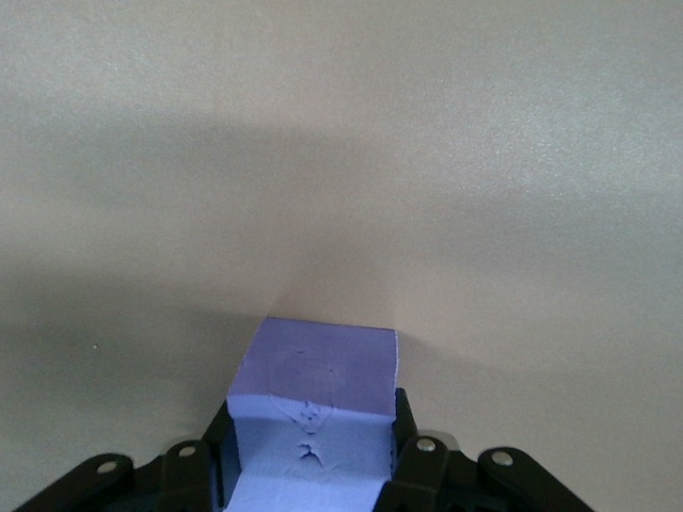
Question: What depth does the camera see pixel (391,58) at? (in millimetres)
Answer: 154 millimetres

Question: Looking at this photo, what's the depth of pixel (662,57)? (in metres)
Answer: 0.150 metres

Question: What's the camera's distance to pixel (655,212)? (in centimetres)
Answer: 16.5 centimetres

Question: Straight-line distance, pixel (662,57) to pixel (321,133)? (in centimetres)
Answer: 12.8 centimetres

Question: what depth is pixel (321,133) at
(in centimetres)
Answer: 16.2 centimetres

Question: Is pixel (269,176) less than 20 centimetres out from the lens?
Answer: yes

